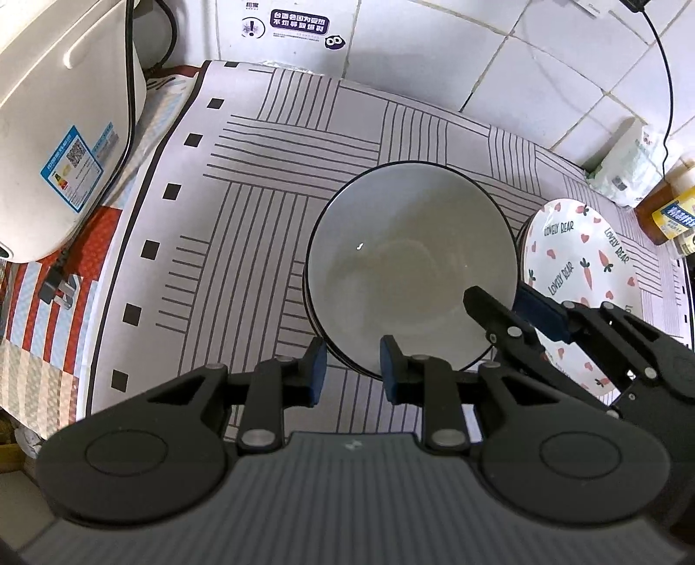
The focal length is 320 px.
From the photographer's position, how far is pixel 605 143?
323 mm

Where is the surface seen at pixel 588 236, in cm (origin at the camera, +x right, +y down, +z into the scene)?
(26.6, -3.6, 28.8)

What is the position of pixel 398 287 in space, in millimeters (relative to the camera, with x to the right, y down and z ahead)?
(26, 10, 175)

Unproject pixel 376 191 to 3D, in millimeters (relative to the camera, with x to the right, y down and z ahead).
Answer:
(13, -40, 164)

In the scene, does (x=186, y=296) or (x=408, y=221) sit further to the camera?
(x=186, y=296)

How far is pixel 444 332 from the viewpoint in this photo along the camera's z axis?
0.17 metres

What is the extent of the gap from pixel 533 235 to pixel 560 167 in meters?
0.19

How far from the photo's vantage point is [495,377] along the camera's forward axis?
0.08m

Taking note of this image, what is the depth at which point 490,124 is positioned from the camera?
34.5 centimetres

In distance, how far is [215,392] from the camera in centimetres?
7.6

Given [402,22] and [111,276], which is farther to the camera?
[402,22]

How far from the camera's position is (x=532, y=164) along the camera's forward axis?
0.34m

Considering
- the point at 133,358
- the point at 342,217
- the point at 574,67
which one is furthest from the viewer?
the point at 574,67

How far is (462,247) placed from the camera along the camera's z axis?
0.567 ft

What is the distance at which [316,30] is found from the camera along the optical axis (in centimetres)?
27.0

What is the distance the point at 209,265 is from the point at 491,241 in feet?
0.68

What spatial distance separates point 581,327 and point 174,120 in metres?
0.38

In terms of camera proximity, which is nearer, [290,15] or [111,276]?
[111,276]

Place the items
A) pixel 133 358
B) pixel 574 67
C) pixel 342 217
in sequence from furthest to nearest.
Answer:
pixel 574 67 > pixel 133 358 > pixel 342 217

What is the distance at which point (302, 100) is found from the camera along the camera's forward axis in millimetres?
305

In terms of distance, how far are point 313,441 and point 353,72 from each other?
1.218ft

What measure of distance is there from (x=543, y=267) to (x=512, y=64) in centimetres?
22.2

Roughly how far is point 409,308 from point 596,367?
234mm
